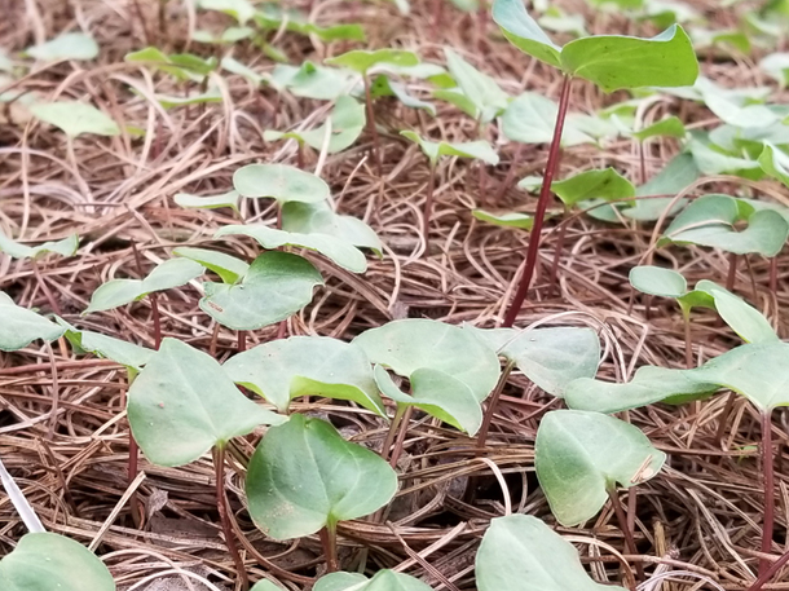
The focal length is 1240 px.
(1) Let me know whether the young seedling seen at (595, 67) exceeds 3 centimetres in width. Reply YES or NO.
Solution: YES
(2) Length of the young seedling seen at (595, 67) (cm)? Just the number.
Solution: 8.3
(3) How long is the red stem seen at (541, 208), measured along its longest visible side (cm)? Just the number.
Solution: 7.8
